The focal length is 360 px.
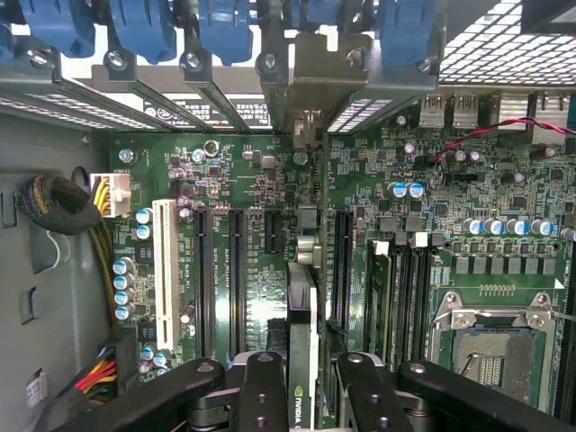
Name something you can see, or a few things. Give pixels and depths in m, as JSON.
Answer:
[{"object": "gpu", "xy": [301, 342], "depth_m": 0.123}, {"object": "blue slot clips", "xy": [220, 27], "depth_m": 0.080}]

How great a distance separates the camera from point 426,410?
9.3 centimetres

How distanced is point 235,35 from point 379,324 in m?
0.181

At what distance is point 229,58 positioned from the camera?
8.8 centimetres

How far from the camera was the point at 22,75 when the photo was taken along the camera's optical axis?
0.094m

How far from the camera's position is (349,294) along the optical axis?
0.209m

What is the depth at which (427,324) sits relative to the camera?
0.704 feet

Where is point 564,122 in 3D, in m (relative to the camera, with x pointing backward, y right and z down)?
(-0.173, 0.137, -0.048)

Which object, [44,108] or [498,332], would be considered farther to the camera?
[498,332]

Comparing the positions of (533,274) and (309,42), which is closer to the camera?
(309,42)

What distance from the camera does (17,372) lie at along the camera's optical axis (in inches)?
5.77

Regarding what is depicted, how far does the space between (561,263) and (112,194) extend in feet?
0.852

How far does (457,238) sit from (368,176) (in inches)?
2.55

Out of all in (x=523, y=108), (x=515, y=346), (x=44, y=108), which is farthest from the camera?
(x=515, y=346)

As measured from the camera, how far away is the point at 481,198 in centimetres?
20.6

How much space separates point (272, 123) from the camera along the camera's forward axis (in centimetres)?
17.4

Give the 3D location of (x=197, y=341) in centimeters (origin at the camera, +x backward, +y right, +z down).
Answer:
(-21.3, -5.4, 7.3)

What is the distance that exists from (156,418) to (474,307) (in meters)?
0.196
